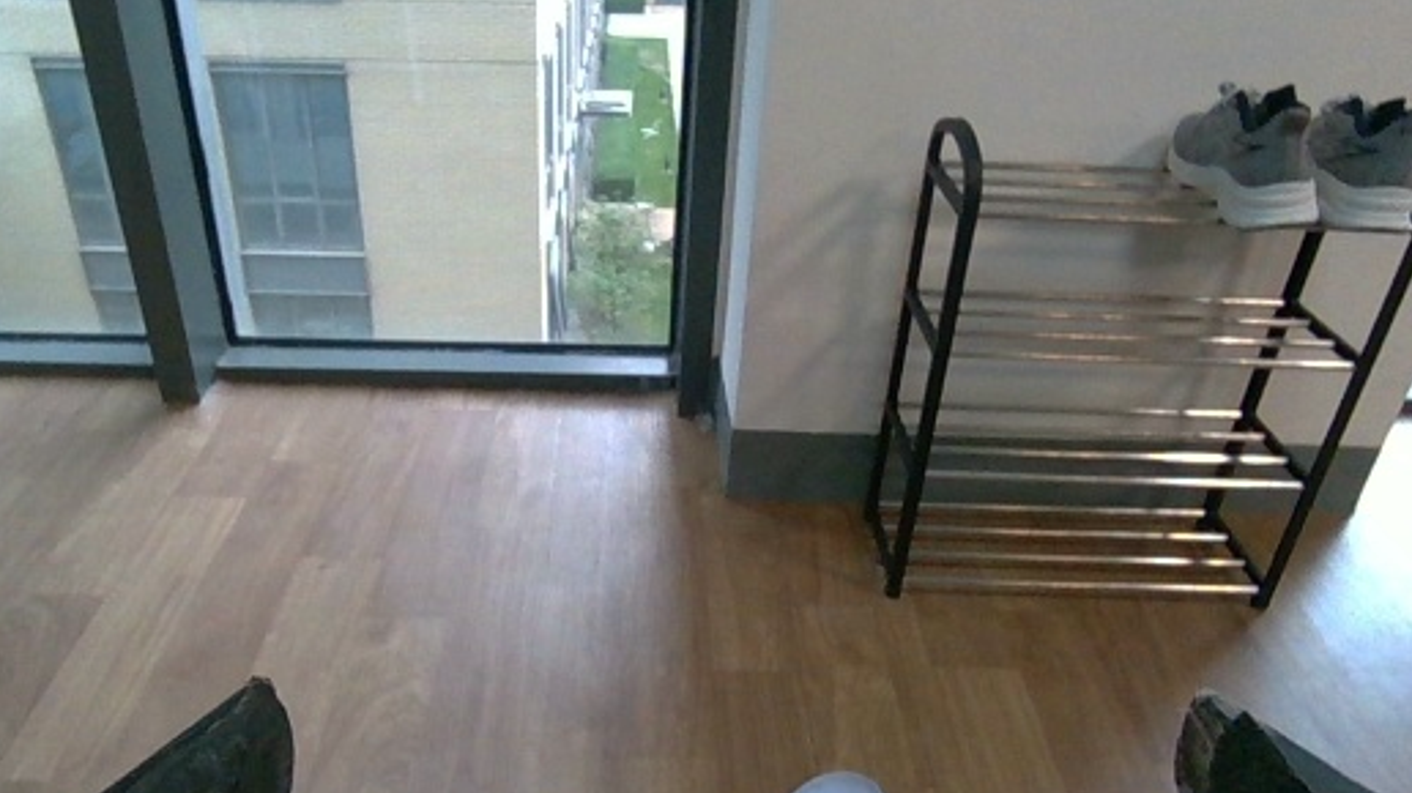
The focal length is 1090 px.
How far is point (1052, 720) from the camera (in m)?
1.076
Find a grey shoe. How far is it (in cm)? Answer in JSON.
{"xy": [1238, 149], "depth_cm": 100.9}
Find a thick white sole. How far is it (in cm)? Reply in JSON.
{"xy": [1353, 209], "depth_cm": 100.6}
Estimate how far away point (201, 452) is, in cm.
153.1
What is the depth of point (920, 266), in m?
1.230
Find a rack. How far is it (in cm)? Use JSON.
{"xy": [1084, 531], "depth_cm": 135.3}
